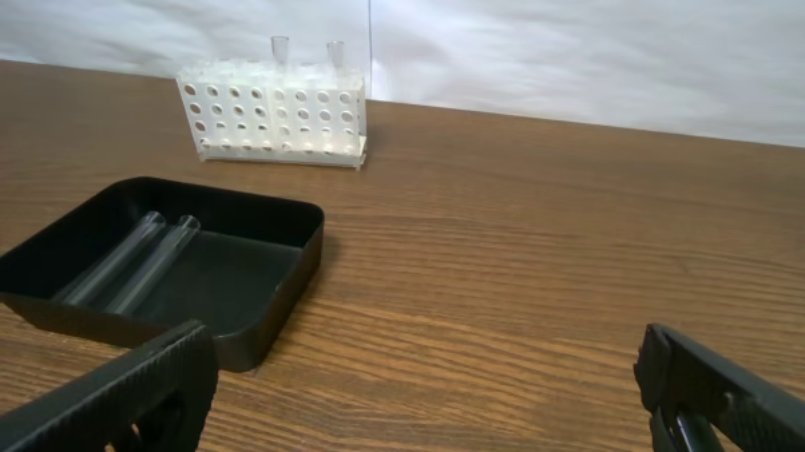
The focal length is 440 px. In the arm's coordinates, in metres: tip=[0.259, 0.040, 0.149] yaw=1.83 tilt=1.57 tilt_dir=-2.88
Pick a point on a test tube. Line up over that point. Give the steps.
Test tube: at (141, 284)
Spot straight below the gripper: below the image
Gap right in the image: about -0.215 m
Gap up in the image: about 0.155 m
Image right, in the arm's axes = (cos(yaw), sin(yaw)) = (cos(1.83), sin(1.83)) = (-0.256, 0.967)
Image up, in the arm's axes = (-sin(yaw), cos(yaw)) = (-0.967, -0.256)
Move = gap right * image right + gap up * image up = -0.215 * (-0.256, 0.967) + 0.155 * (-0.967, -0.256) = (-0.095, -0.248) m
Target = tip + move = (0.259, 0.040) + (-0.095, -0.248) = (0.164, -0.208) m
Length of the move = sqrt((-0.095)^2 + (-0.248)^2) = 0.266 m
Lined up already (within 0.02 m)? 0.266 >= 0.02, so no
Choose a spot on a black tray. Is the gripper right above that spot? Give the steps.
Black tray: at (233, 282)
Spot straight below the gripper: below the image
Gap right in the image: about -0.152 m
Gap up in the image: about 0.167 m
Image right, in the arm's axes = (cos(yaw), sin(yaw)) = (cos(1.83), sin(1.83)) = (-0.256, 0.967)
Image up, in the arm's axes = (-sin(yaw), cos(yaw)) = (-0.967, -0.256)
Move = gap right * image right + gap up * image up = -0.152 * (-0.256, 0.967) + 0.167 * (-0.967, -0.256) = (-0.123, -0.190) m
Target = tip + move = (0.259, 0.040) + (-0.123, -0.190) = (0.136, -0.150) m
Length of the move = sqrt((-0.123)^2 + (-0.190)^2) = 0.226 m
Lined up (within 0.02 m)? 0.226 >= 0.02, so no
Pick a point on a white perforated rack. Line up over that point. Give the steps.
White perforated rack: at (274, 111)
Spot straight below the gripper: below the image
Gap right in the image: about -0.176 m
Gap up in the image: about 0.350 m
Image right, in the arm's axes = (cos(yaw), sin(yaw)) = (cos(1.83), sin(1.83)) = (-0.256, 0.967)
Image up, in the arm's axes = (-sin(yaw), cos(yaw)) = (-0.967, -0.256)
Move = gap right * image right + gap up * image up = -0.176 * (-0.256, 0.967) + 0.350 * (-0.967, -0.256) = (-0.293, -0.260) m
Target = tip + move = (0.259, 0.040) + (-0.293, -0.260) = (-0.034, -0.220) m
Length of the move = sqrt((-0.293)^2 + (-0.260)^2) = 0.392 m
Lined up already (within 0.02 m)? 0.392 >= 0.02, so no
